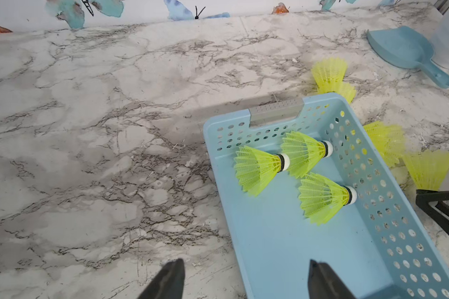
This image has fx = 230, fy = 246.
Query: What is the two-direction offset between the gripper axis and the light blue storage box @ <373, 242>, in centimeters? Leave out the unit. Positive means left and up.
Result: [-18.1, -18.0]
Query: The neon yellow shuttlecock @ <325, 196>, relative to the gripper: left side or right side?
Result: right
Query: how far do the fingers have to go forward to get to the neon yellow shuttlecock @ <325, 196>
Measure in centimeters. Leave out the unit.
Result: 18.9
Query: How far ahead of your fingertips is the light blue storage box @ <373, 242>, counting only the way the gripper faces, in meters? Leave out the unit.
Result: 0.168
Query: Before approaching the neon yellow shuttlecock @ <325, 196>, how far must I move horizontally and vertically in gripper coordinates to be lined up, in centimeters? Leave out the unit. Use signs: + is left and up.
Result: [-11.1, -12.2]
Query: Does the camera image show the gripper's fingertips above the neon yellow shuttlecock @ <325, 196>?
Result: no
